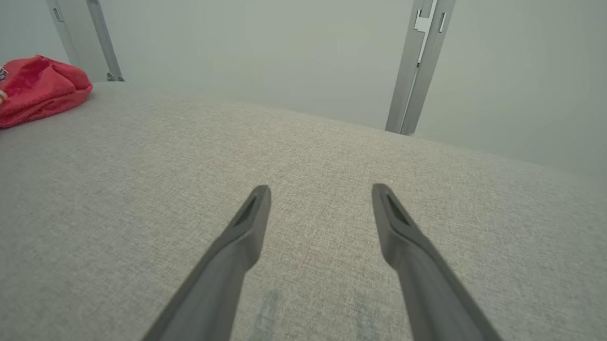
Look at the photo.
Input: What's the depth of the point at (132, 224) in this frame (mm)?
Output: 177 mm.
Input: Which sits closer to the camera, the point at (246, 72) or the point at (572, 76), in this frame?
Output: The point at (572, 76).
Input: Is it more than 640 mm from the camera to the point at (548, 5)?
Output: No.
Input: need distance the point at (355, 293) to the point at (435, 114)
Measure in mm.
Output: 511 mm.
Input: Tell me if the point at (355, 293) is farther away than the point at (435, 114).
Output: No.
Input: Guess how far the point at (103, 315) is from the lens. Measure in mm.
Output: 130 mm.
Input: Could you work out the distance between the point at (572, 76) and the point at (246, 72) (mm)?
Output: 669 mm.
